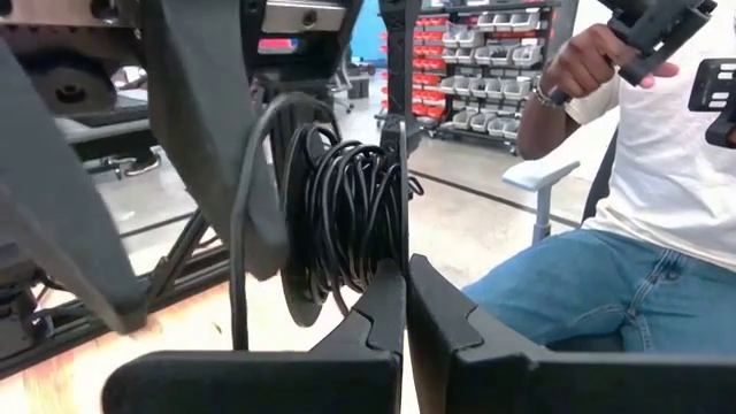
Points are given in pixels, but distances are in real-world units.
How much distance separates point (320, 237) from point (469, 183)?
2871mm

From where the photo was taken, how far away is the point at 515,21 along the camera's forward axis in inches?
124.22

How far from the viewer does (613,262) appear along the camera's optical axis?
773mm

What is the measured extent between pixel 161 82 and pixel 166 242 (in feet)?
7.49

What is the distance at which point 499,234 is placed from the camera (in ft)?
7.18

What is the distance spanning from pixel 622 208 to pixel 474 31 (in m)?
3.02

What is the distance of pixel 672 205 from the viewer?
745 mm

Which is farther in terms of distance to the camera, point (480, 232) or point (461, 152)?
point (461, 152)

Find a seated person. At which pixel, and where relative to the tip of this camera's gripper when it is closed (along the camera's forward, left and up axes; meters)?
(644, 196), offset (0.678, -0.574, 0.050)

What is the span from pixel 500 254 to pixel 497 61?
2.09 metres

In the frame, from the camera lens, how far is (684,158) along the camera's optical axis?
0.70 m

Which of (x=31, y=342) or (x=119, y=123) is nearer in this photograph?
(x=31, y=342)

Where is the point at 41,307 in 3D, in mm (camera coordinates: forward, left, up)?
(475, 424, -125)

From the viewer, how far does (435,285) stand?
0.08 meters

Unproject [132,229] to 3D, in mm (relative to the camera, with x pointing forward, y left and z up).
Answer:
(2196, 1414, -111)

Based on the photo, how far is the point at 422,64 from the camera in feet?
12.33

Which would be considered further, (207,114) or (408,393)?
(408,393)

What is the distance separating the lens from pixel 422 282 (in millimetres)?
86
